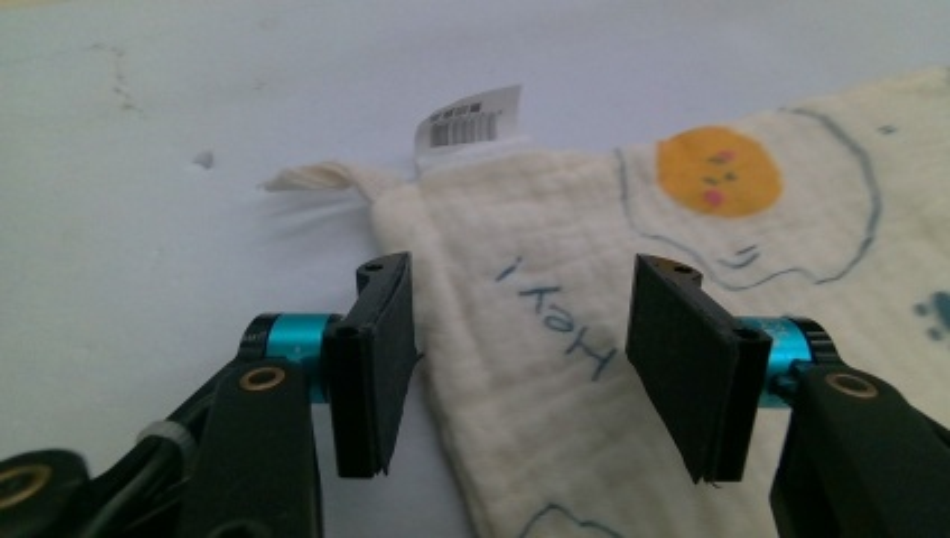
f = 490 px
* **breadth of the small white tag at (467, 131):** 17 millimeters
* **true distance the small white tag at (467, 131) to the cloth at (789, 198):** 96 millimeters
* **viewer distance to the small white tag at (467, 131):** 144 millimeters
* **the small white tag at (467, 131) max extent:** 32 millimeters
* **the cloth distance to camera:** 141 millimeters
